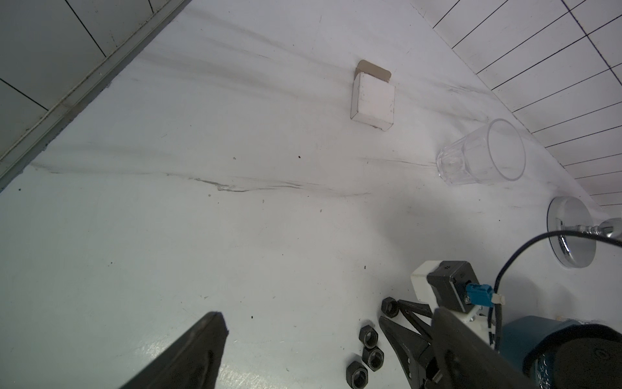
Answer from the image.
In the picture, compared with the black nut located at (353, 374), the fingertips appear higher.
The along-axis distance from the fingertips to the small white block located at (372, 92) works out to 280 mm.
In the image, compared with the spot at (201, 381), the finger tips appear higher.
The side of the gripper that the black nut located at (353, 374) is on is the right.
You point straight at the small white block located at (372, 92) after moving 77 mm right and 70 mm up.
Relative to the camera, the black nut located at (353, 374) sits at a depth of 256 mm.
